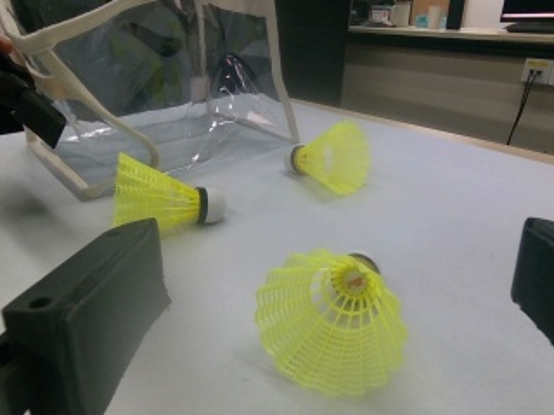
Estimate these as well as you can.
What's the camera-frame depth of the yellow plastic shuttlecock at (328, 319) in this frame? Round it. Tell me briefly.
Maybe 19 cm.
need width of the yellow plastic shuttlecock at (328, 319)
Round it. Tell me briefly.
Looks like 6 cm.
